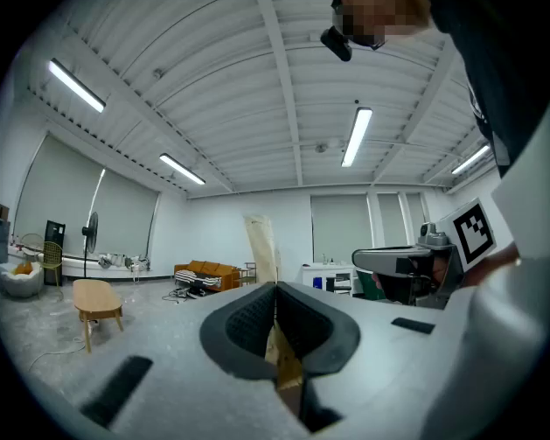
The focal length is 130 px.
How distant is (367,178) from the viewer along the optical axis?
9.869 feet

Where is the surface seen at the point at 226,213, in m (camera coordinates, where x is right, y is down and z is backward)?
(-1.495, -0.216, -3.940)

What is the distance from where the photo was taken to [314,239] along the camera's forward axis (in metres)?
3.305

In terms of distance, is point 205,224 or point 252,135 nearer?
point 252,135

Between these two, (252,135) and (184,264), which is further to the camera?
(184,264)

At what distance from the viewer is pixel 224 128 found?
5.994 ft

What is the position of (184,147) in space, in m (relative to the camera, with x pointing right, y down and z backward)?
(-1.683, -1.357, -1.977)

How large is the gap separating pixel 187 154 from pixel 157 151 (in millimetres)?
936

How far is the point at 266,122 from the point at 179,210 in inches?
161.09

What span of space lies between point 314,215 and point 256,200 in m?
1.703

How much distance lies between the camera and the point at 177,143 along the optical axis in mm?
1793

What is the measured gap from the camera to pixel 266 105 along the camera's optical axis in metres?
1.472

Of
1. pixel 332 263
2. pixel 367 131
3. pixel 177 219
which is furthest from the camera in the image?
pixel 177 219

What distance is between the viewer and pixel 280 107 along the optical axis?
150.2 centimetres

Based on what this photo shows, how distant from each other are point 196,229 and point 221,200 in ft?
4.334

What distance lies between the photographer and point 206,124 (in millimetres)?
1713

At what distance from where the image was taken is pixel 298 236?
3329 millimetres

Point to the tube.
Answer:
[261,244]
